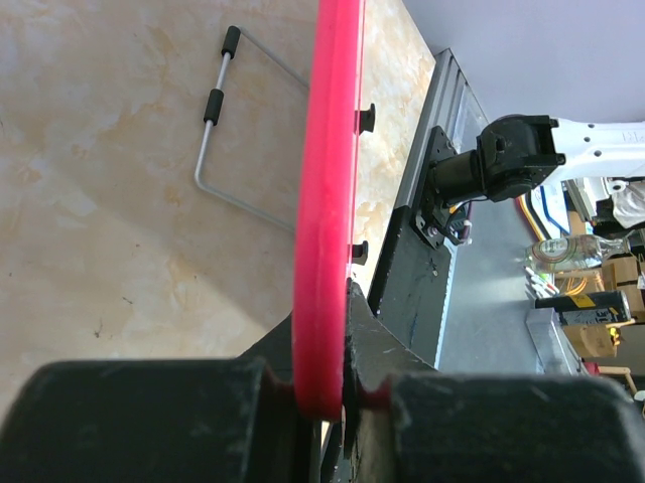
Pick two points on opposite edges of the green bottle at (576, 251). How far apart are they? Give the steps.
Physical size ≈ 6.6 cm
Endpoints: (575, 235), (579, 269)
Apparent size = sqrt((579 - 575)^2 + (269 - 235)^2) = 34 px
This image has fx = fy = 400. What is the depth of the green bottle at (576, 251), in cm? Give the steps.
Depth = focal length * physical size / apparent size = 400 * 6.6 / 34 = 77.6 cm
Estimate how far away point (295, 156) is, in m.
0.36
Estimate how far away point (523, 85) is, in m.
0.74
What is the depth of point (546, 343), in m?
0.73
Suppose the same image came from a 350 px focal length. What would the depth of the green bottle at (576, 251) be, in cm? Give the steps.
Depth = focal length * physical size / apparent size = 350 * 6.6 / 34 = 67.9 cm
